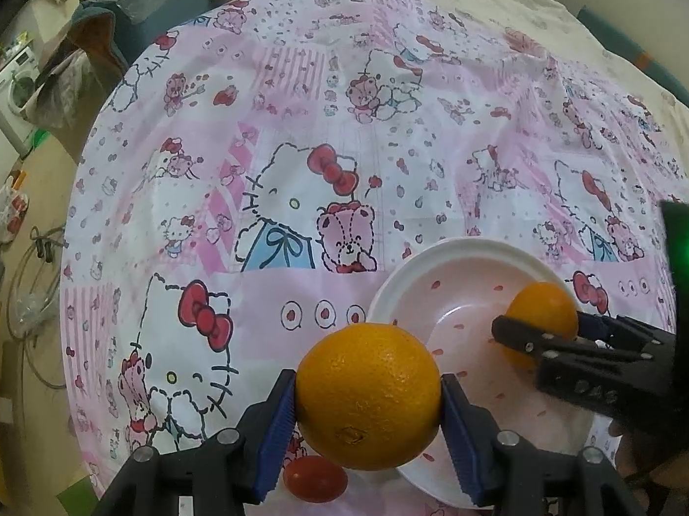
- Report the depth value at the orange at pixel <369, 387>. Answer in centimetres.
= 9.6
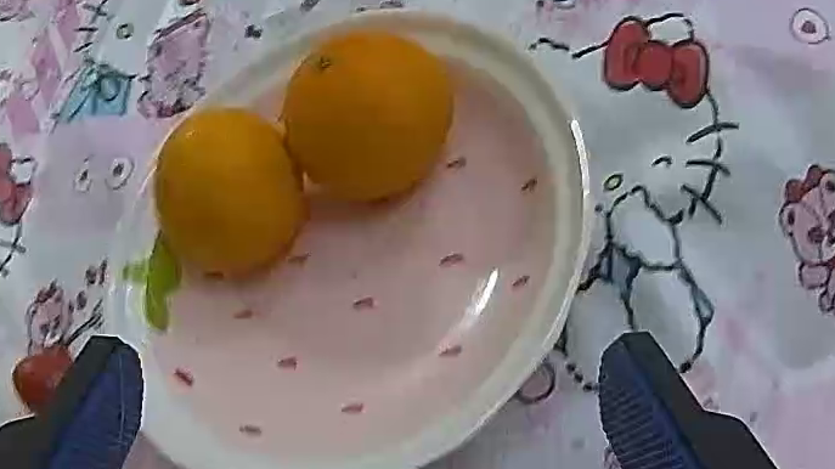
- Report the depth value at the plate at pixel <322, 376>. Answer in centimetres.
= 26.5
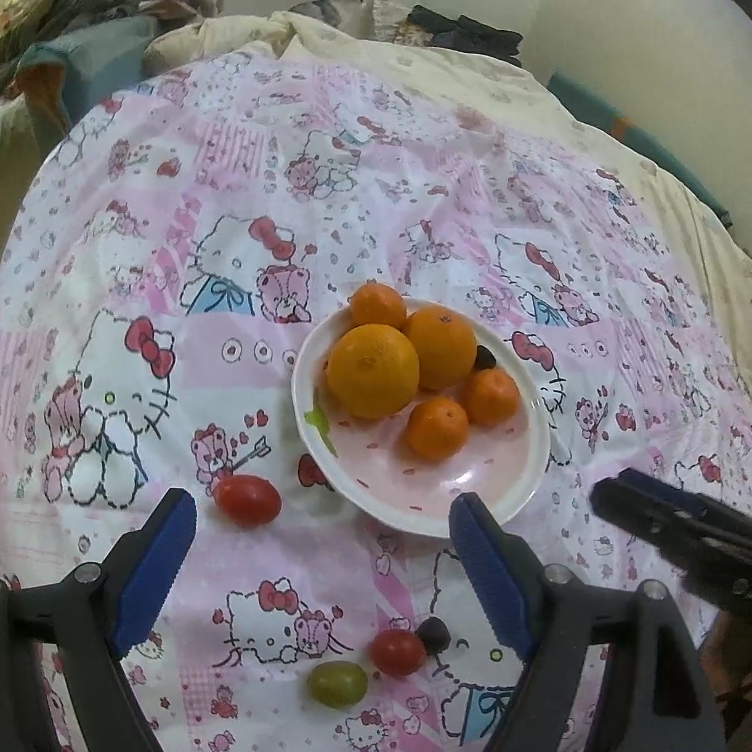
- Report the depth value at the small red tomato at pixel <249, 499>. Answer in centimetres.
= 20.5
